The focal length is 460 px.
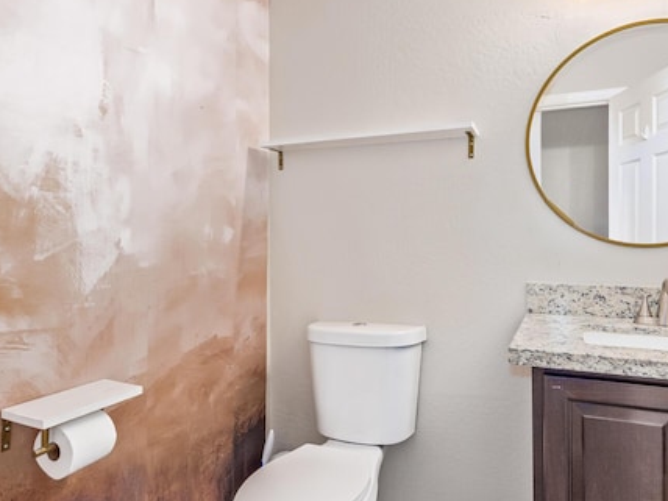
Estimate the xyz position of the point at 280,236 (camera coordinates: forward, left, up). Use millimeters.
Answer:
(2065, 231, 65)

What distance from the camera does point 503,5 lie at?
1.63m

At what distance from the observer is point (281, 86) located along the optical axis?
205cm

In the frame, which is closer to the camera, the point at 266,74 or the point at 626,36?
the point at 626,36

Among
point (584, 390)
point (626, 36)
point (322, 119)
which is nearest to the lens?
point (584, 390)

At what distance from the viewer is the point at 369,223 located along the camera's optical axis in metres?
1.88

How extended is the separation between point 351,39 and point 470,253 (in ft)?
3.36

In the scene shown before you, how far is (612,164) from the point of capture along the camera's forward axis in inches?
58.7

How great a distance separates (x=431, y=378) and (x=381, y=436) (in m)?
0.29

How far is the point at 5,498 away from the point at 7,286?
49cm

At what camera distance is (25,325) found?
1.20m

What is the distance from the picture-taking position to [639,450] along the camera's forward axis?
104 centimetres

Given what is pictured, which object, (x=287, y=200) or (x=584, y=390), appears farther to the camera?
(x=287, y=200)

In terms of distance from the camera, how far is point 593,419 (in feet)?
3.55

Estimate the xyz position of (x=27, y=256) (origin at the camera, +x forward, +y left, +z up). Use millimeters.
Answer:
(1195, 744, -13)

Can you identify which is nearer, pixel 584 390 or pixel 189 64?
pixel 584 390

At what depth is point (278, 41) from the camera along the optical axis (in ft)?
6.74

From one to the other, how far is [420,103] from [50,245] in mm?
1326

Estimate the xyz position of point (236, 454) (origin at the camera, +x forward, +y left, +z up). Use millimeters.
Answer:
(1909, 382, -817)

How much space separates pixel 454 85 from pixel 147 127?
3.63 ft

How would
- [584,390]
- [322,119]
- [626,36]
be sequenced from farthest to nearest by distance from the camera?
[322,119] → [626,36] → [584,390]

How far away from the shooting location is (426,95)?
177 centimetres

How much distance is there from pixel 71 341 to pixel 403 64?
58.5 inches
